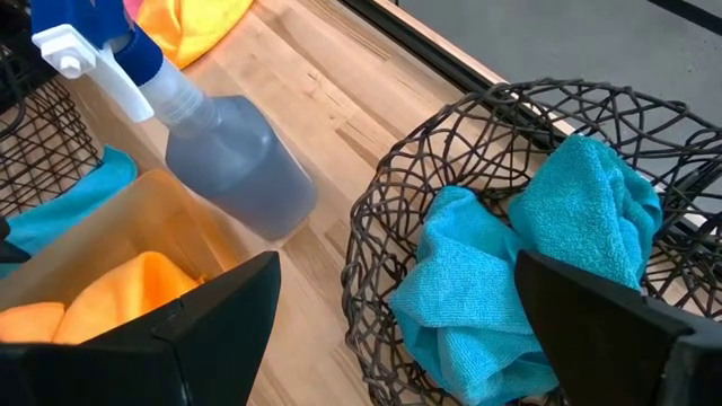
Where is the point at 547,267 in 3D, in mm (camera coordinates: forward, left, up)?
(91, -45, -16)

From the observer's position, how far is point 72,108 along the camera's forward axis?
1.735 feet

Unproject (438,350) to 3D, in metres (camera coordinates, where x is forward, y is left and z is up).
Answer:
(0.265, -0.050, -0.106)

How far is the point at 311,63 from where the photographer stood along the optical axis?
0.485 meters

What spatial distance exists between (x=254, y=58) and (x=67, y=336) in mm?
386

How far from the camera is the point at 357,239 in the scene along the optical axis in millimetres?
280

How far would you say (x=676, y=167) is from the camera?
0.295 m

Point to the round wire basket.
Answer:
[451, 147]

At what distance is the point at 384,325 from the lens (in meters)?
0.298

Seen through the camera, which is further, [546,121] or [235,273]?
[546,121]

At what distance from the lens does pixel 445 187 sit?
0.348 meters

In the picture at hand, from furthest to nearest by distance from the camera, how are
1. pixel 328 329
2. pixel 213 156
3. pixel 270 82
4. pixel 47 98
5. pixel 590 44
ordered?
1. pixel 590 44
2. pixel 47 98
3. pixel 270 82
4. pixel 328 329
5. pixel 213 156

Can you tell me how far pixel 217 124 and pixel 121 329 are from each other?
0.257 meters

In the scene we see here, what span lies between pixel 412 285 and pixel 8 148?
0.621 metres

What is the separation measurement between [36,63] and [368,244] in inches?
22.86

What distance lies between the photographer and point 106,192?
1.474 feet

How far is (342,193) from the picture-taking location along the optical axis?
41.1 centimetres

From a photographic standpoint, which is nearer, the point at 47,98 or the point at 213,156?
the point at 213,156
